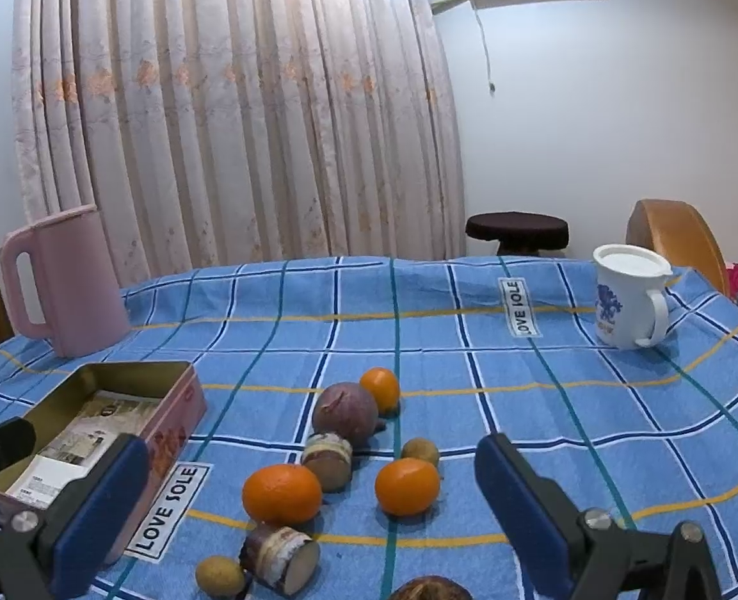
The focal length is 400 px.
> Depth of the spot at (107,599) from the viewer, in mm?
137 millimetres.
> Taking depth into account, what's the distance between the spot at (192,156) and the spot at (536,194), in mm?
2121 millimetres.
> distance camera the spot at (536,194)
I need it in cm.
241 centimetres.
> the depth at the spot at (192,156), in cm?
120 centimetres.
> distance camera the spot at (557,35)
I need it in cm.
188 centimetres.
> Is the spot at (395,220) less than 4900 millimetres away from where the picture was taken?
Yes.
